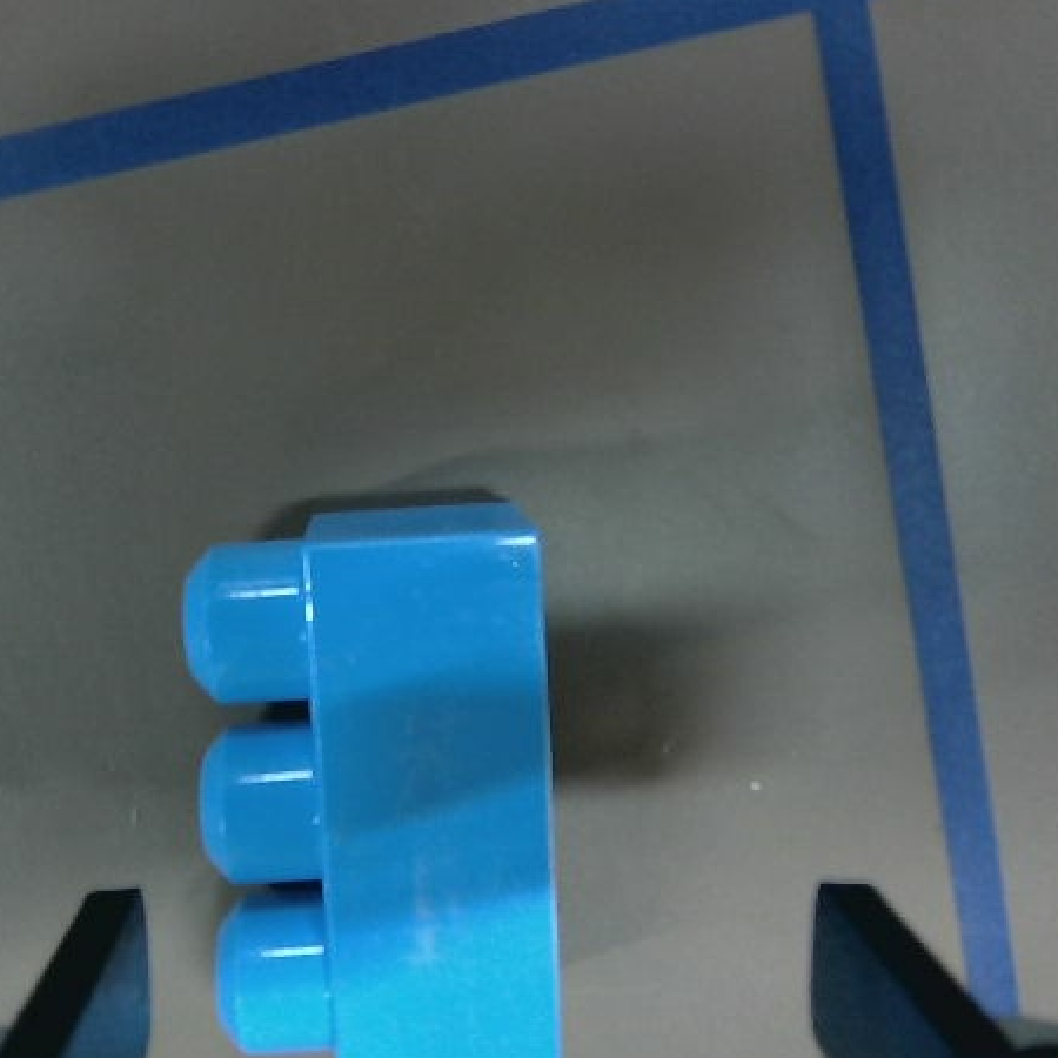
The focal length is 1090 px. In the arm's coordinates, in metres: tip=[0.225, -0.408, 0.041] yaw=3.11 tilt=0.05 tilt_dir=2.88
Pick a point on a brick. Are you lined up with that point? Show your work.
Brick: pixel (398, 788)
Where the gripper would land: (474, 847)
Error right in the picture ≈ -0.012 m
Error up in the picture ≈ 0.011 m
Picture right, in the arm's axes = (cos(yaw), sin(yaw)) = (cos(3.11), sin(3.11)) = (-1.000, 0.032)
Picture up, in the arm's axes = (-sin(yaw), cos(yaw)) = (-0.032, -1.000)
Move = error right · picture right + error up · picture up = -0.012 · (-1.000, 0.032) + 0.011 · (-0.032, -1.000) = (0.012, -0.011) m
Target = tip + move = (0.225, -0.408) + (0.012, -0.011) = (0.237, -0.419) m
Distance to move = √(0.012² + (-0.011)²) = 0.016 m
Lined up (within 0.02 m)? 0.016 < 0.02, so yes
